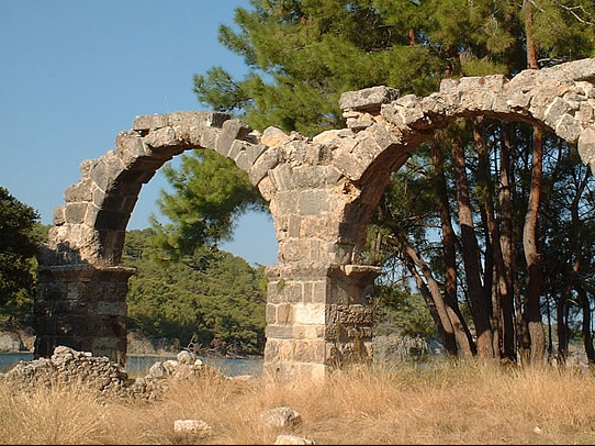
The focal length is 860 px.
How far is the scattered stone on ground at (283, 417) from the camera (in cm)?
711.7
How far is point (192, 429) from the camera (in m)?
7.04
